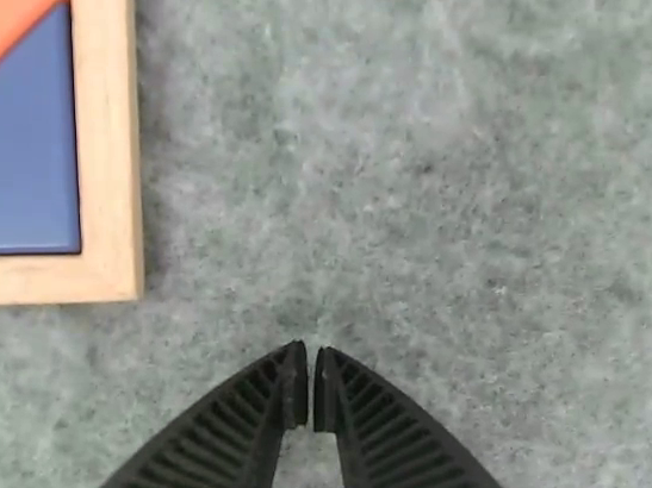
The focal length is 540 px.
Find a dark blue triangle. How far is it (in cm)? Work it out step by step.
Location: (16, 120)
Opposite edges: (13, 48), (18, 252)
Apparent span = √((18 - 13)² + (252 - 48)²) = 204 px
Real span ≈ 4.1 cm
Depth = focal length × real span / apparent span = 540 × 4.1 / 204 = 10.9 cm
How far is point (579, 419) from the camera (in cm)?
14.2
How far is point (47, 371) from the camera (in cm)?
11.8
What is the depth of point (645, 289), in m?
0.141
